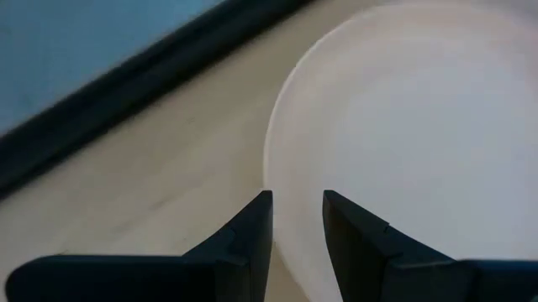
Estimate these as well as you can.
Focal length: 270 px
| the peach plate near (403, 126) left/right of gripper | right |
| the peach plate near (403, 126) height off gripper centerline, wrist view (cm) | up: 1.7 |
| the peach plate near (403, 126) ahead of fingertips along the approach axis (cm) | 5.4 |
